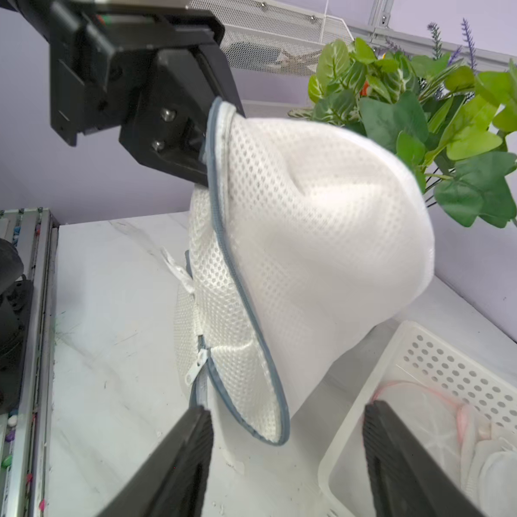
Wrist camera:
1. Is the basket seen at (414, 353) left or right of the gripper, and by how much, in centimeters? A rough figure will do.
Centering the tool tip on the basket seen at (414, 353) calls for a sideways translation of 19 cm to the right.
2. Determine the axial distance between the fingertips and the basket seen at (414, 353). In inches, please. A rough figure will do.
Looking down the gripper's axis, the fingertips are behind the basket seen at (414, 353) by 10 in.
